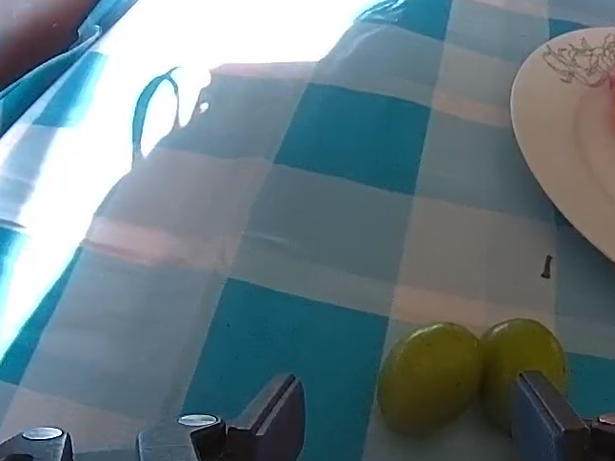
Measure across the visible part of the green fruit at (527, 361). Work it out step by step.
Physical span ≈ 2.8 cm
Edges: (479, 392), (558, 342)
Span in the image = sqrt((558 - 479)^2 + (392 - 342)^2) = 93 px
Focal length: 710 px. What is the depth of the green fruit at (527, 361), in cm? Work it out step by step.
Distance from the camera = focal length * physical span / span in the image = 710 * 2.8 / 93 = 21.4 cm
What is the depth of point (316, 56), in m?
0.325
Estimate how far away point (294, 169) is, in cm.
27.2
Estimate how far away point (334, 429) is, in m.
0.204
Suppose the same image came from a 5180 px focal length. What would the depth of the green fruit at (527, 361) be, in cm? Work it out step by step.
Distance from the camera = focal length * physical span / span in the image = 5180 * 2.8 / 93 = 156.0 cm
